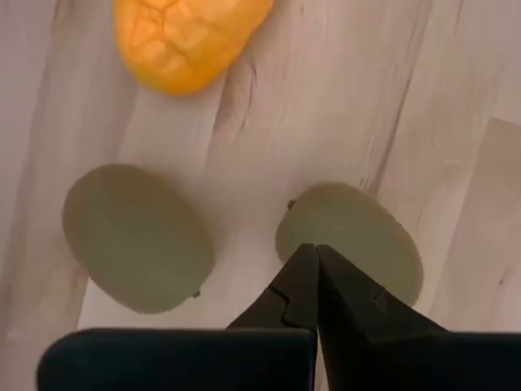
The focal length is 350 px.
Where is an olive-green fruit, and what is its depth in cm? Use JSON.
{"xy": [136, 234], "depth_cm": 14.1}
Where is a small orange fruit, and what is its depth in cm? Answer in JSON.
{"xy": [182, 37], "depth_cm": 13.7}
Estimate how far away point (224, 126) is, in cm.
18.3
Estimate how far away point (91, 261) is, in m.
0.142
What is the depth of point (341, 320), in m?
0.073
